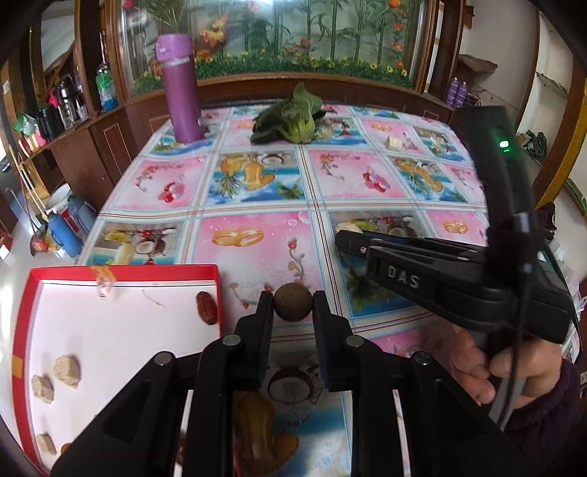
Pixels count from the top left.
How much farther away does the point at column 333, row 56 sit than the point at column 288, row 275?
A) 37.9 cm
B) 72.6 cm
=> B
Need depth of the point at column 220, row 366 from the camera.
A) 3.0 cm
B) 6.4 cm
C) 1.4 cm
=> B
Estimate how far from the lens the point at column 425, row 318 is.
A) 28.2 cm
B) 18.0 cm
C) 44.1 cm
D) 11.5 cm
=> B
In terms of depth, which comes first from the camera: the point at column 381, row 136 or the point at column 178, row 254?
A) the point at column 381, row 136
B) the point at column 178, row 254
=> B
